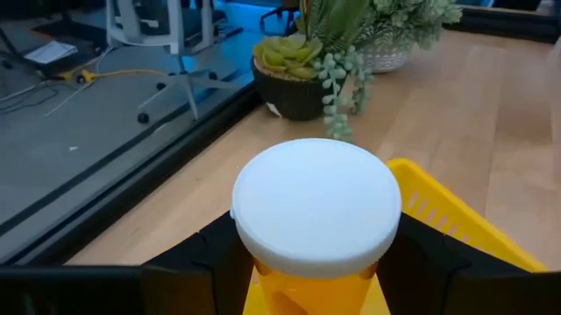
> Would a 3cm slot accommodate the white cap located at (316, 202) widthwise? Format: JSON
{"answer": false}
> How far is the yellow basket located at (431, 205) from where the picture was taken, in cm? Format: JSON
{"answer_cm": 15.8}
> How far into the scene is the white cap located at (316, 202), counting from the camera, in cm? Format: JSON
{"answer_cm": 6.9}
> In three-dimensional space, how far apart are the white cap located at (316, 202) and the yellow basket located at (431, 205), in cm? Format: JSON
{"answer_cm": 11.8}
